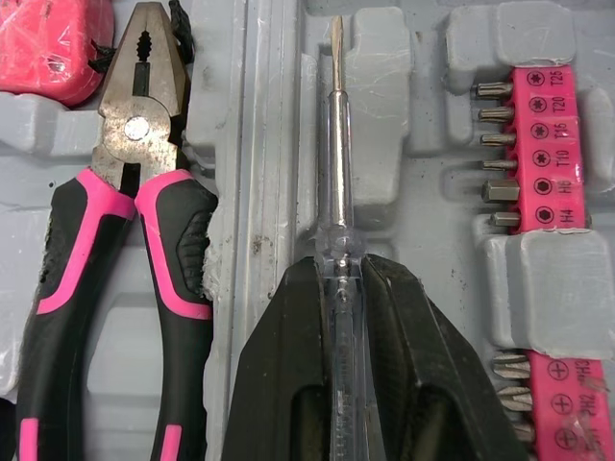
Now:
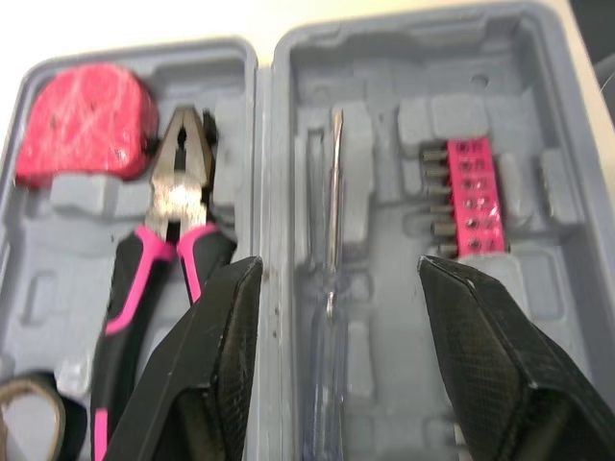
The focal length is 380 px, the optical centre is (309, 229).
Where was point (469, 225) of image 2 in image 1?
[538, 188]
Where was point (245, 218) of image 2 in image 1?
[230, 165]
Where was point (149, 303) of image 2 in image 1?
[98, 274]
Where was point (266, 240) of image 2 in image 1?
[258, 197]
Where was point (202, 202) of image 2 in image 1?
[171, 139]
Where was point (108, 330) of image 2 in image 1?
[41, 309]
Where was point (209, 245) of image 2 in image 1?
[178, 199]
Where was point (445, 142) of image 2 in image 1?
[511, 70]
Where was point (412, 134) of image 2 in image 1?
[466, 57]
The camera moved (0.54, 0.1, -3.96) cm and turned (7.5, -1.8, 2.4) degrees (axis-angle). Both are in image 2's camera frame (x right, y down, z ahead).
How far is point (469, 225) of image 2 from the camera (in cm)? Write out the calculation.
Match in image 1: (538, 188)
Lens distortion: small
Corrected for the turn = (538, 188) rotated by (-7.5, 1.8, -2.4) degrees = (552, 228)
Disparity in x = 552 - 469 = 83 px
Pixels from centre = 552 - 309 = 243 px
Depth = (focal length * move right - pixels from centre * move ahead) / disparity = (380 * 0.54 - 243 * (-3.96)) / 83 = (205.2 - (-962.28)) / 83 = 1167.48 / 83 = 14.1 cm
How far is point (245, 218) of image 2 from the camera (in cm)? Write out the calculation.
Match in image 1: (230, 165)
Lens distortion: small
Corrected for the turn = (230, 165) rotated by (-7.5, 1.8, -2.4) degrees = (242, 219)
Disparity in x = 242 - 245 = -3 px, too small to triangulate
Depth by eye ≈ 15.2 cm
